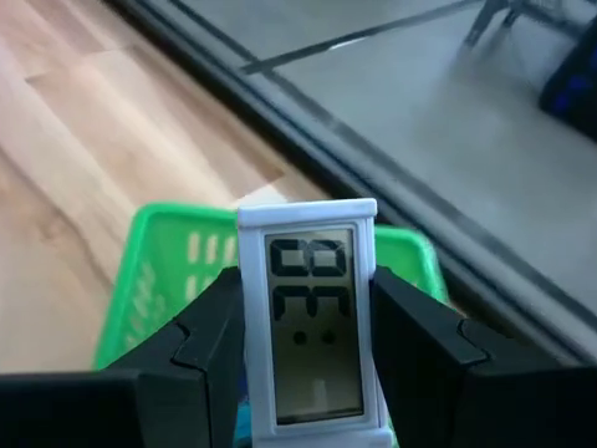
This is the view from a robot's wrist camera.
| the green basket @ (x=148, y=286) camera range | 14.0 centimeters. |
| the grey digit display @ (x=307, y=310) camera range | 9.3 centimeters. |
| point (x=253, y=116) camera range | 26.8 centimeters. |
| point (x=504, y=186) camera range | 164.5 centimeters. |
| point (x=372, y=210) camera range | 9.6 centimeters. |
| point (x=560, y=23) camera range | 237.4 centimeters. |
